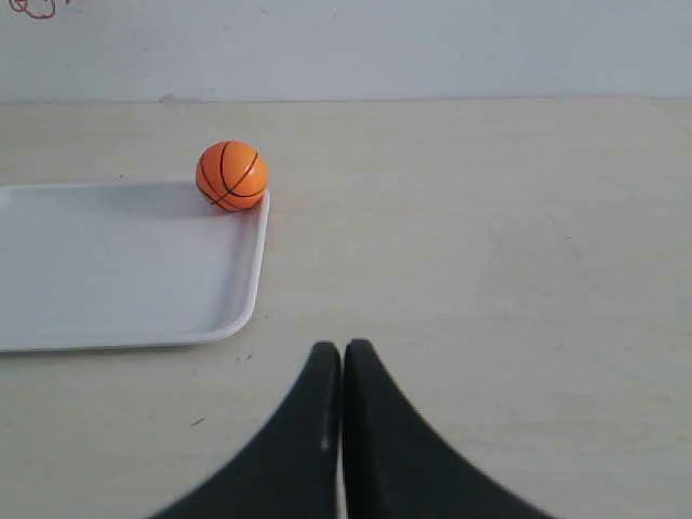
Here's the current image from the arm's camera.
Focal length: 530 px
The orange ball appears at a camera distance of 42.3 centimetres.
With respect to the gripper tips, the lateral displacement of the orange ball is 8.5 centimetres to the left.
